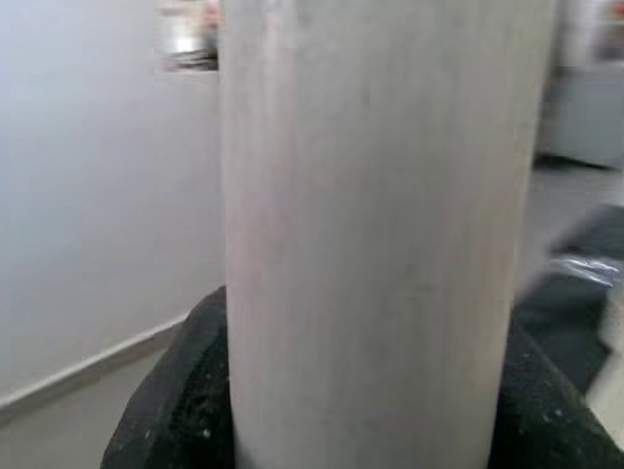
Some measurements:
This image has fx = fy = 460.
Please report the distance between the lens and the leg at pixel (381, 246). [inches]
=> 2.1 in from the camera.
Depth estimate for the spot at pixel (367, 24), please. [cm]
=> Its depth is about 4.8 cm.
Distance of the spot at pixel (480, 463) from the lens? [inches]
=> That's 2.4 in.
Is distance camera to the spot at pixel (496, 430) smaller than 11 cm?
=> Yes.
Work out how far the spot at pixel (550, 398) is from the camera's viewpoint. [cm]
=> Around 6.0 cm.
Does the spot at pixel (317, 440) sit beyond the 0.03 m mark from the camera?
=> Yes.
